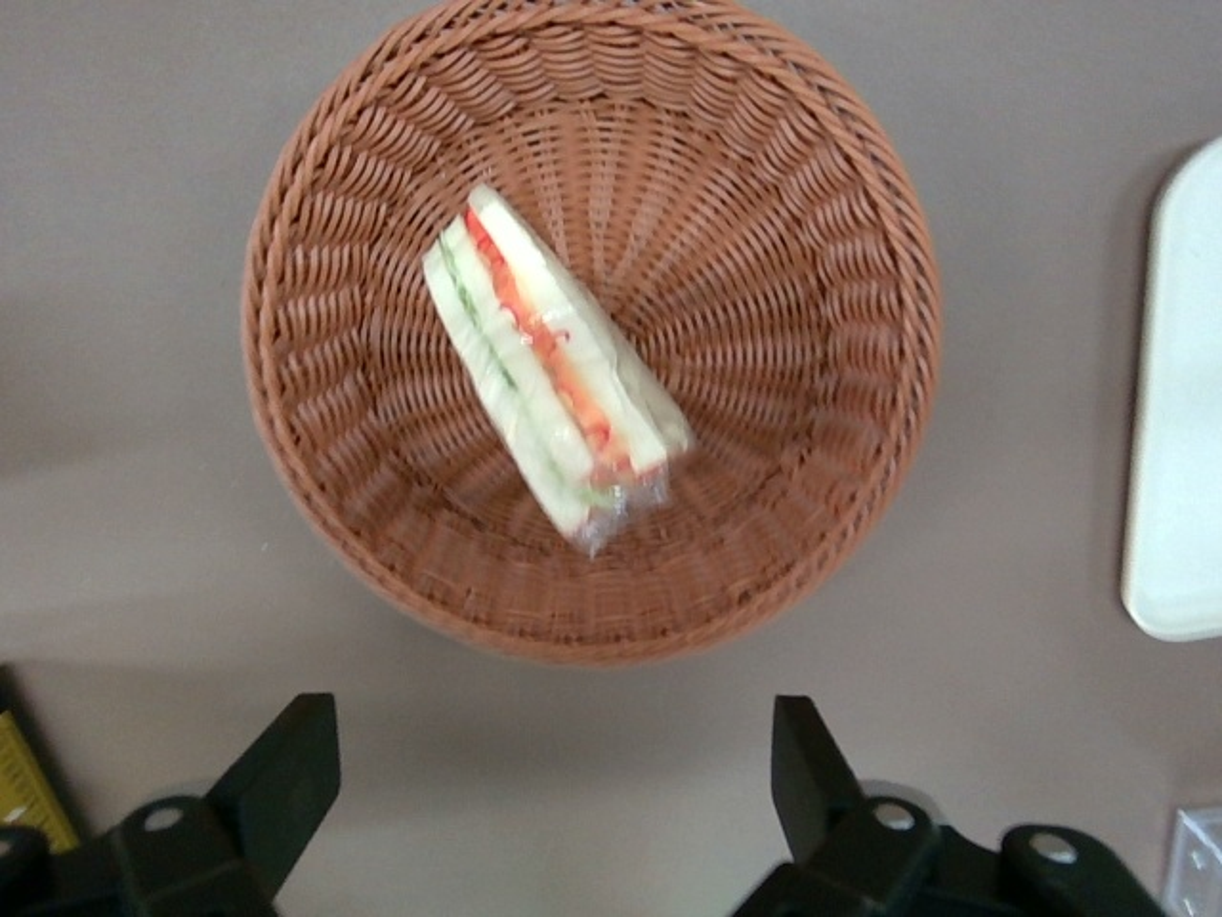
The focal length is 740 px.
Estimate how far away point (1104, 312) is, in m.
0.361
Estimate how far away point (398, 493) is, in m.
0.367
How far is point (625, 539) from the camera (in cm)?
38.8
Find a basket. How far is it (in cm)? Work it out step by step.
Pixel: (684, 151)
Edges: (243, 332), (938, 332)
Apparent size = 938 - 243 = 695 px
Actual size ≈ 28.7 cm
Distance from the camera = focal length · actual size / apparent size = 740 · 28.7 / 695 = 30.6 cm
